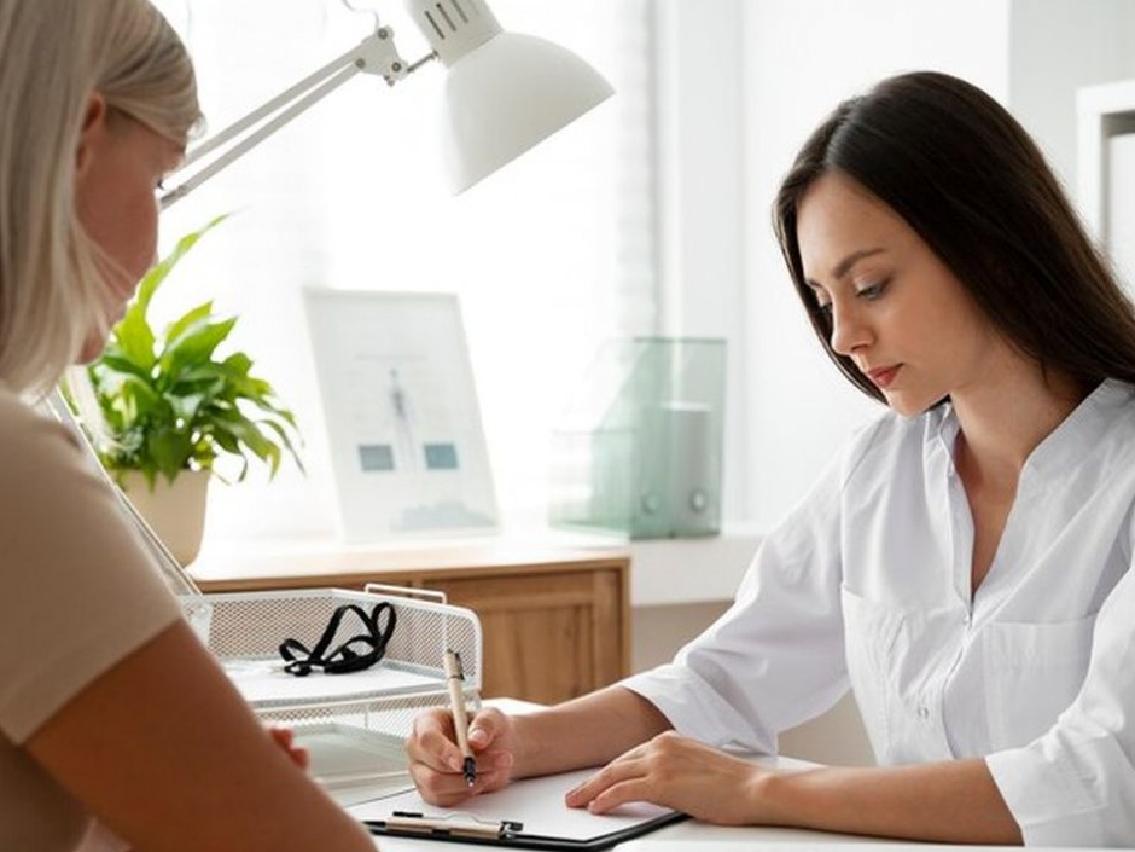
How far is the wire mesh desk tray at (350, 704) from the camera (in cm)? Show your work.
Edges: (190, 621), (480, 621)
Actual span ≈ 26.5 cm
Span in pixels = 480 − 190 = 290 px
Focal length ≈ 1810 px
Distance from the camera = focal length × actual span ÷ span in pixels = 1810 × 26.5 ÷ 290 = 165.4 cm
